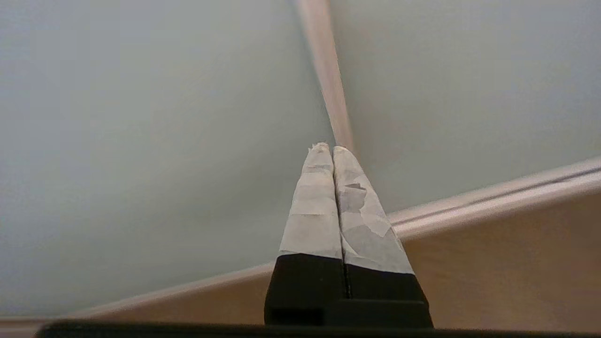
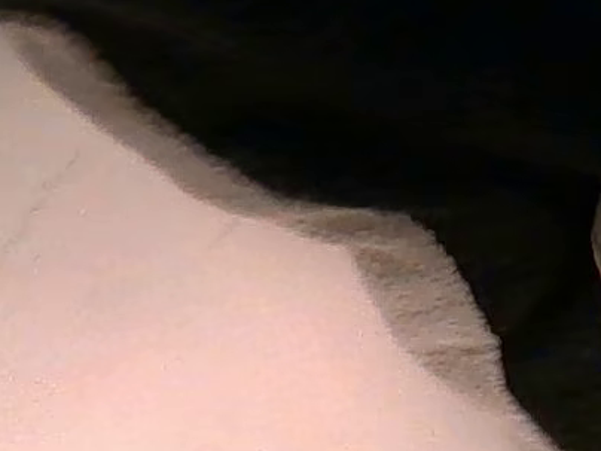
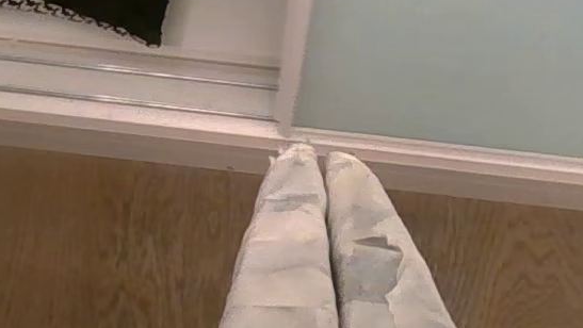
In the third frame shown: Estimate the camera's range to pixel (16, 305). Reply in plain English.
Its depth is about 27.3 in.
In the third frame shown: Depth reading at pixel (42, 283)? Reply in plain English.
27.8 in.
